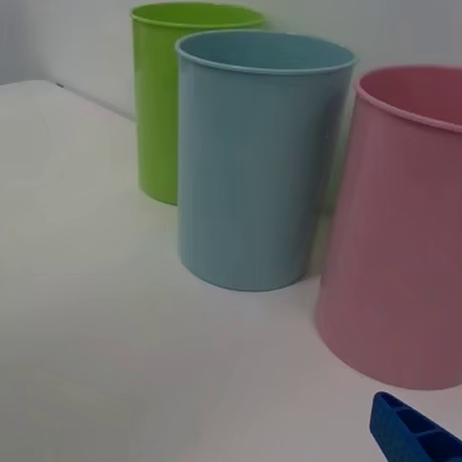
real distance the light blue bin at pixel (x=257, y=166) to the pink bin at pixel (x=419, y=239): 15.5 centimeters
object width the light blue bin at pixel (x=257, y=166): 14.6 centimeters
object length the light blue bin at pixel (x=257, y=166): 26.9 centimeters
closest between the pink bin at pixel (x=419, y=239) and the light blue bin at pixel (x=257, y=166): The pink bin
